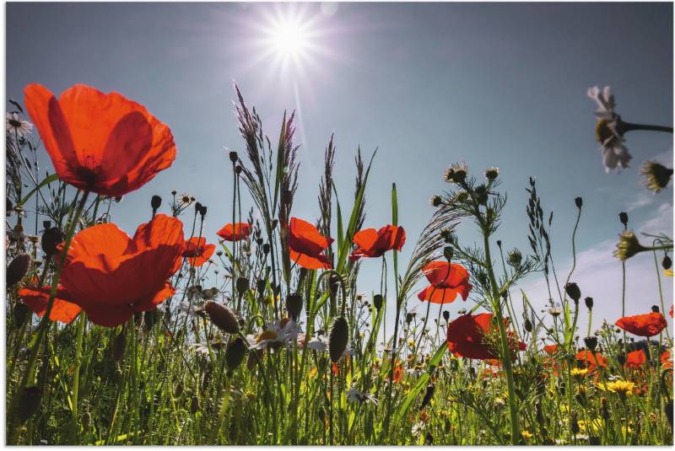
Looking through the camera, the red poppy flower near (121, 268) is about 9.1 in away.
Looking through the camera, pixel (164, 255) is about 9.6 in away.
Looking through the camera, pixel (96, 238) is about 10.2 in away.
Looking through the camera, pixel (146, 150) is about 8.8 in away.
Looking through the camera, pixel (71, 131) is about 8.6 in away.
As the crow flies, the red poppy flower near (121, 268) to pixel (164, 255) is 0.8 in.
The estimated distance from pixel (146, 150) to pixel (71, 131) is 1.3 in.
